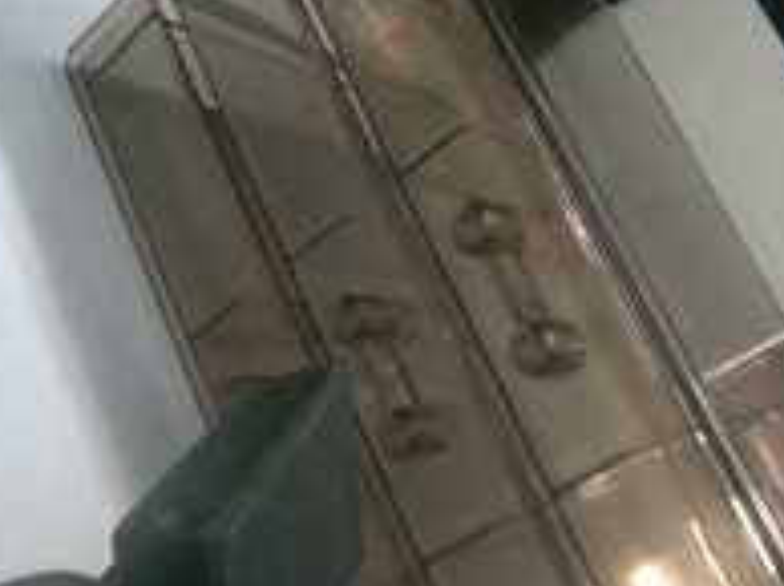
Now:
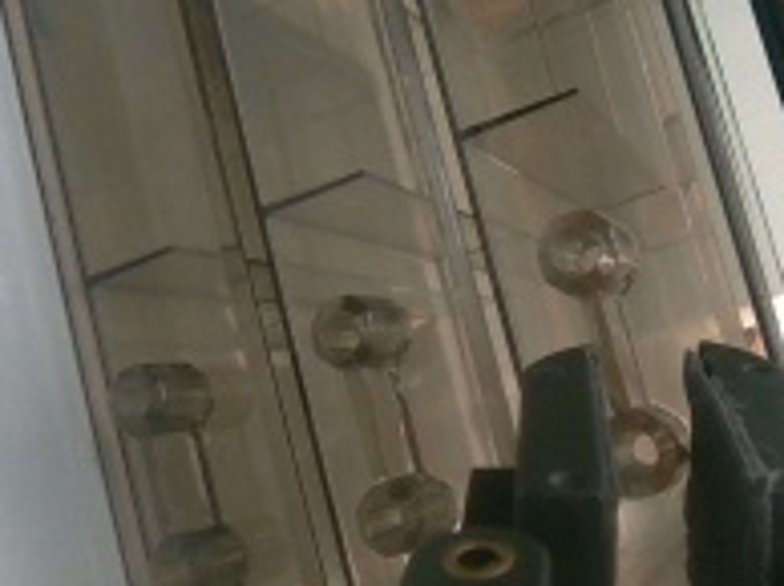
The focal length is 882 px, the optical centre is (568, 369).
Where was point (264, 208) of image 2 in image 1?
[290, 257]
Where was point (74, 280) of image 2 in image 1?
[181, 337]
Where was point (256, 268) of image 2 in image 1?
[293, 308]
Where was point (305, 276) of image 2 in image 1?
[322, 293]
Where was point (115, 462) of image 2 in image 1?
hidden
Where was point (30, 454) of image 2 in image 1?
[172, 453]
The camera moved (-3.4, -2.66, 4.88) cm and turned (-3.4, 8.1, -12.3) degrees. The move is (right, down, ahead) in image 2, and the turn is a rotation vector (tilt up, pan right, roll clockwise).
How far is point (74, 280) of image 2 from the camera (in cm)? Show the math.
Same point in image 1: (181, 337)
Lens distortion: small
With the camera's turn undone = (181, 337) rotated by (3.4, -8.1, 12.3) degrees = (42, 177)
Disparity in y = 177 − 280 = -103 px
Pixels from centre = 177 − 369 = -192 px
Depth = (focal length × move down − pixels from centre × move ahead) ÷ disparity = (882 × (-2.66) − (-192) × 4.88) ÷ (-103) = (-2346.12 − (-936.96)) ÷ (-103) = -1409.16 ÷ (-103) = 13.7 cm
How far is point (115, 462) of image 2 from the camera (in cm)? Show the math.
Same point in image 1: hidden, so can't triangulate
Depth by eye ≈ 13.6 cm
